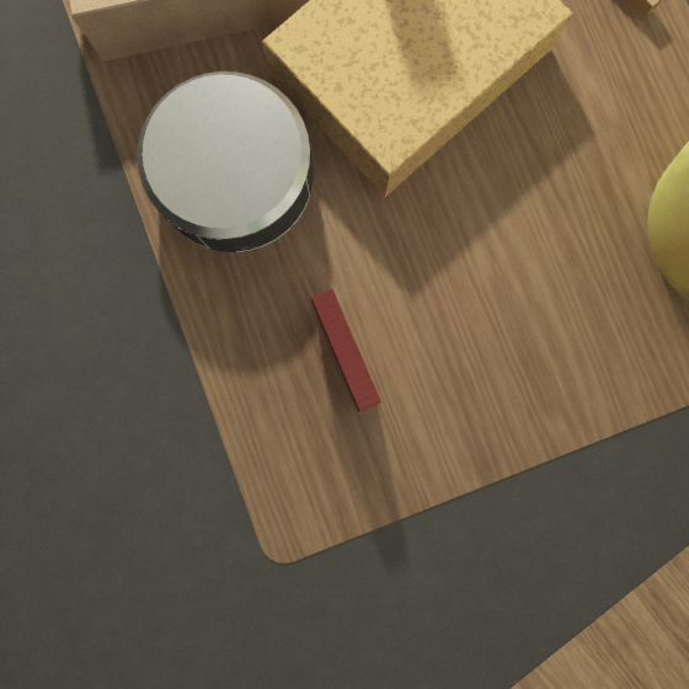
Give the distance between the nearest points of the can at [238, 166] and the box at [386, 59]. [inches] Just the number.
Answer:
0.4
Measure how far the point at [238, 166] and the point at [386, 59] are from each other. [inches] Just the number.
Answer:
3.6
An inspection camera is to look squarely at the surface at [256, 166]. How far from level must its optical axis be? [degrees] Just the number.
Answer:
90
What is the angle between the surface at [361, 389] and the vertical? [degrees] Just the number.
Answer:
90
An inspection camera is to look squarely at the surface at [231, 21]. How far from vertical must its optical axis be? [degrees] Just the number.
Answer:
90
